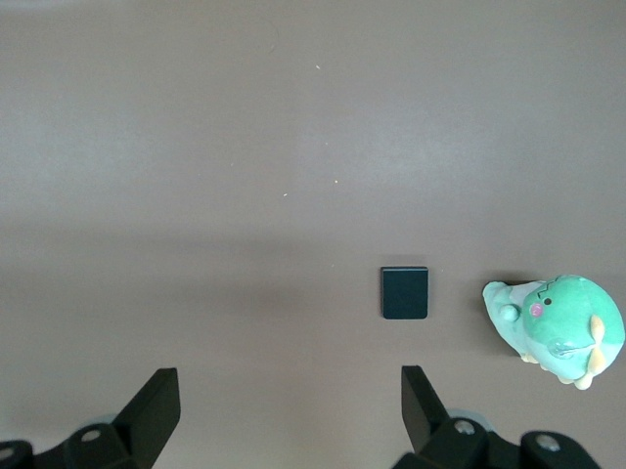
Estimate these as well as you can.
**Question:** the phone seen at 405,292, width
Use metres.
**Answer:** 0.074m.

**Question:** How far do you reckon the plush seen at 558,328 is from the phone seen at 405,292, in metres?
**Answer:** 0.217m.

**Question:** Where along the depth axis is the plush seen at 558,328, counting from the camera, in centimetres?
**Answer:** 43.5cm.

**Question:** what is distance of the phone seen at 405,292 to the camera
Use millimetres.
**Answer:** 600mm.

